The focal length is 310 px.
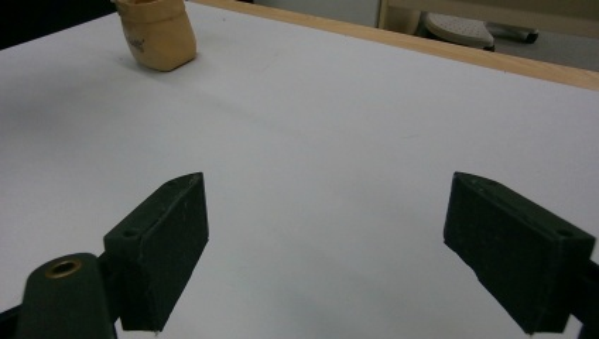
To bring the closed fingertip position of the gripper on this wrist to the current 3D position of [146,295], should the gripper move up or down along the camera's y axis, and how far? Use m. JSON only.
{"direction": "down", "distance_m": 0.021}

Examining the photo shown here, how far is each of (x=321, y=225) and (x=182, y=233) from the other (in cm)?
13.2

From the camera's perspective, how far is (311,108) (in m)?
0.300

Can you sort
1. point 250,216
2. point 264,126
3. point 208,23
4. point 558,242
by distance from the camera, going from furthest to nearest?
point 208,23 > point 264,126 > point 250,216 > point 558,242

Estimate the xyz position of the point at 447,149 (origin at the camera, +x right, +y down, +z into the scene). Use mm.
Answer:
(121, -16, 250)

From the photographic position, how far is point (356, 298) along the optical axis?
0.168 meters

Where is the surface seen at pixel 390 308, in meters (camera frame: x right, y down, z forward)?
(0.049, 0.075, 0.163)

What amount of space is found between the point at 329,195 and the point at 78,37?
1.582ft

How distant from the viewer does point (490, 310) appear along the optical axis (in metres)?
0.160

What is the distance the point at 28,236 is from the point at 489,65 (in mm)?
495

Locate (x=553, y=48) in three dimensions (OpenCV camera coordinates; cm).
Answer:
(138.4, -65.6, 166.0)

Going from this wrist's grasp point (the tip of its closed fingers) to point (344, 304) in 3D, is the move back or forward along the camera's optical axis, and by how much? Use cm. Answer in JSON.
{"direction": "forward", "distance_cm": 5.3}

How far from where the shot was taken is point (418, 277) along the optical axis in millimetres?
175

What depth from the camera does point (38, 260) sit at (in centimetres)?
19.3

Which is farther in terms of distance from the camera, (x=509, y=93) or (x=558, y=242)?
(x=509, y=93)

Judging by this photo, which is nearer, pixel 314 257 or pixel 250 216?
pixel 314 257

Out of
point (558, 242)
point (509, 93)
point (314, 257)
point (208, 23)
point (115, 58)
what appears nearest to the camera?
point (558, 242)

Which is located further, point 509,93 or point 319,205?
point 509,93

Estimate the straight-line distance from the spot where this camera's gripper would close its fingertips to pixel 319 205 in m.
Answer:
0.105

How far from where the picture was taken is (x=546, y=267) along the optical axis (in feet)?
0.215

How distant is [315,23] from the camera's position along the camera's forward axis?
1.683ft

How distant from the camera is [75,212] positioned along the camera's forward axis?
0.219 metres

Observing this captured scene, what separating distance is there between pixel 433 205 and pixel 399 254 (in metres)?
0.048

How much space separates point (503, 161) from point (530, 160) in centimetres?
2.1

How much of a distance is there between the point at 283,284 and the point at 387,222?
0.079 m

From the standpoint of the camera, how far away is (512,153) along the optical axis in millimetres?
243

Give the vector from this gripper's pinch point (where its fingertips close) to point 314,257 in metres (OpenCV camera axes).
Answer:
(0.001, 0.047, 0.074)
